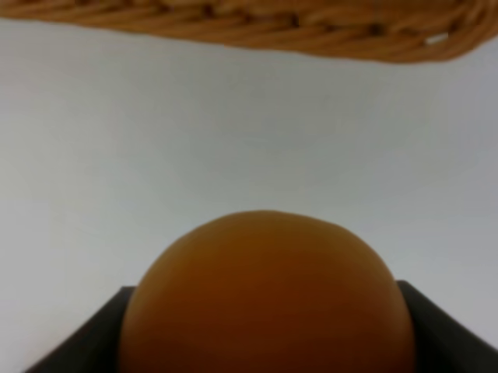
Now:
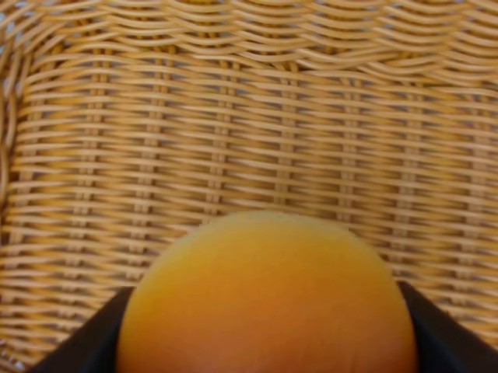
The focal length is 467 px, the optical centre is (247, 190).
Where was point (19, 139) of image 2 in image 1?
out of view
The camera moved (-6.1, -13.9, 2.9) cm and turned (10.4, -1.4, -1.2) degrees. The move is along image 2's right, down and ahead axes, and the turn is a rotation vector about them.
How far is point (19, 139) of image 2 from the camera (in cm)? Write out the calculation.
In image 1: out of view, so can't triangulate
Estimated depth: about 18.7 cm
